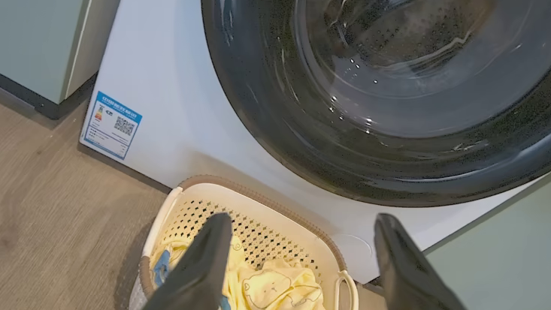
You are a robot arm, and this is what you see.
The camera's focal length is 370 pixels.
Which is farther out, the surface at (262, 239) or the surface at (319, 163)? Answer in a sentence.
My answer is the surface at (262, 239).
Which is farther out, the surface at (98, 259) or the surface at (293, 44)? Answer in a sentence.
My answer is the surface at (98, 259).
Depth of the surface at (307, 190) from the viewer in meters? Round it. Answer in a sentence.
The surface at (307, 190) sits about 0.60 metres away.
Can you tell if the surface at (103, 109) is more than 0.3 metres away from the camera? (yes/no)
Yes.
